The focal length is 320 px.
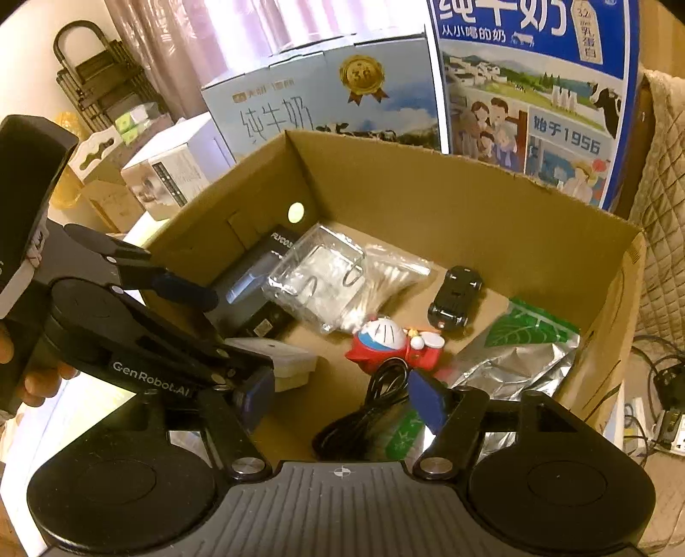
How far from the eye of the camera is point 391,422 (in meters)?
0.206

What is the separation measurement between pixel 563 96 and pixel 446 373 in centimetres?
27.2

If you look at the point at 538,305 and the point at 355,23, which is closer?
the point at 538,305

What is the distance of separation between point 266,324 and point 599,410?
26.6 centimetres

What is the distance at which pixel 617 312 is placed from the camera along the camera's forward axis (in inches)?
4.67

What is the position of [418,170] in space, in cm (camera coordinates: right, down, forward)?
(6.0, -9.8, 23.2)

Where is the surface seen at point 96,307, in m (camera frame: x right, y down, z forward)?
(-0.106, 0.005, 0.109)

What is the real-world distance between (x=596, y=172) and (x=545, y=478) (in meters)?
0.314

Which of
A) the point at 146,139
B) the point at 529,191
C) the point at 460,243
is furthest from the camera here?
the point at 146,139

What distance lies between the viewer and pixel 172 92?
53.65 inches

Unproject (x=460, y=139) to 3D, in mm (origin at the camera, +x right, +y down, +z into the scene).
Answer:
(149, -200, 353)

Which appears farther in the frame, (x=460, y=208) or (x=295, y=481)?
(x=460, y=208)

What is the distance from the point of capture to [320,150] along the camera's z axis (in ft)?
0.964

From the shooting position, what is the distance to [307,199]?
0.373m

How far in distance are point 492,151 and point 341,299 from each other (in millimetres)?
255

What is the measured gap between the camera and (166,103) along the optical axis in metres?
1.431

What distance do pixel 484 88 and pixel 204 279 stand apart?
36.6cm

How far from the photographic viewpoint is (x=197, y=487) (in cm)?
4.7

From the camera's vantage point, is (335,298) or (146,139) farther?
(146,139)

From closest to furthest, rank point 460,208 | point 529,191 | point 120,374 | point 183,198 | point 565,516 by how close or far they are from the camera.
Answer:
1. point 565,516
2. point 120,374
3. point 529,191
4. point 460,208
5. point 183,198

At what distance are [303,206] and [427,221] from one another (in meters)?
0.165

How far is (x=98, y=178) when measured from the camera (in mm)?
872

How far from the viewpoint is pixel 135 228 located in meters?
0.563
